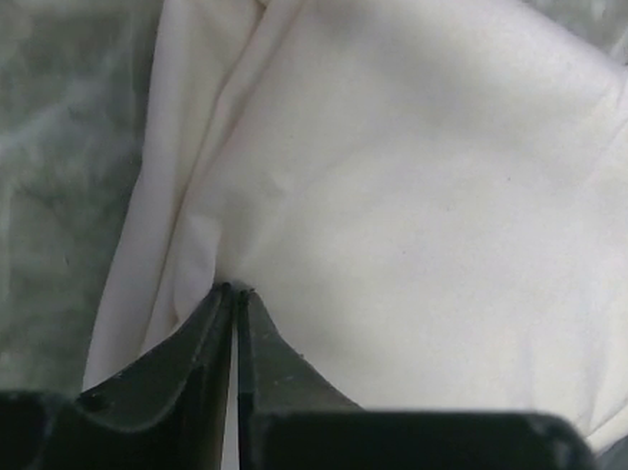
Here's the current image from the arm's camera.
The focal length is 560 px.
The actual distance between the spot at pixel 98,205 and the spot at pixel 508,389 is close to 170 millimetres.
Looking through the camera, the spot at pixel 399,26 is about 142 millimetres away.
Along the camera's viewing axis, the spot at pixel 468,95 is 163 millimetres out.
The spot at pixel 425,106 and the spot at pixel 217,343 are 91 millimetres apart.
